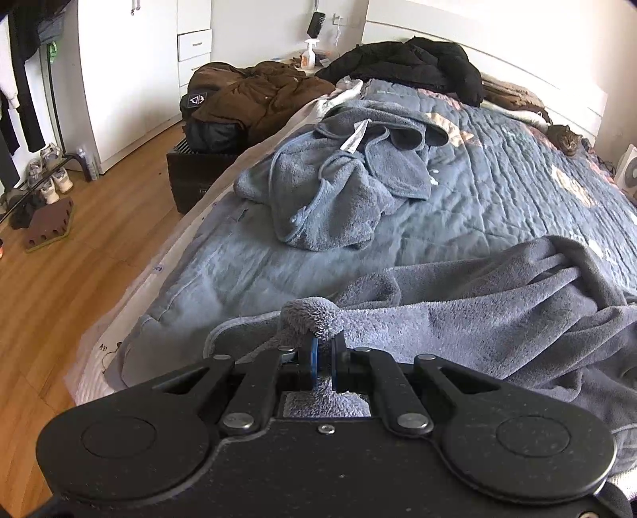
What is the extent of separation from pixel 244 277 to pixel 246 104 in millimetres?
766

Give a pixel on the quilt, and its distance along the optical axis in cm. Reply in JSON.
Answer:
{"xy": [498, 207], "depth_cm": 51.0}

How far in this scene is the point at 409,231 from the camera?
420 millimetres

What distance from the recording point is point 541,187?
0.66 meters

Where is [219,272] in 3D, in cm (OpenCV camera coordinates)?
(-12.4, 1.2, 33.2)

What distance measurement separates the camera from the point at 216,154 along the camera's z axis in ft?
2.90

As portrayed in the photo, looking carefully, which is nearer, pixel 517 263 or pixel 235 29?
pixel 517 263

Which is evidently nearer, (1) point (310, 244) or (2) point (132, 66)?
(1) point (310, 244)

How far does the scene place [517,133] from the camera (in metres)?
0.95

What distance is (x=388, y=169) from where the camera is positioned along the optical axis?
447mm

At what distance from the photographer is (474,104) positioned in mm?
1136

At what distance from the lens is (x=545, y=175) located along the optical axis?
2.394ft

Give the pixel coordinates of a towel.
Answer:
(478, 319)

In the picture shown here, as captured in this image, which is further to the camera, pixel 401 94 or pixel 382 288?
pixel 401 94

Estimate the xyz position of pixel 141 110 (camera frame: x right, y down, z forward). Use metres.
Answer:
(-1.071, -0.882, 1.323)

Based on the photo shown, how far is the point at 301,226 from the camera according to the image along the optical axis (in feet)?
1.14

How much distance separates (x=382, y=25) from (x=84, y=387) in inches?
76.47

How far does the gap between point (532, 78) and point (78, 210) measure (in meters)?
2.58

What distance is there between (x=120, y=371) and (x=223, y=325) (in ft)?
0.43
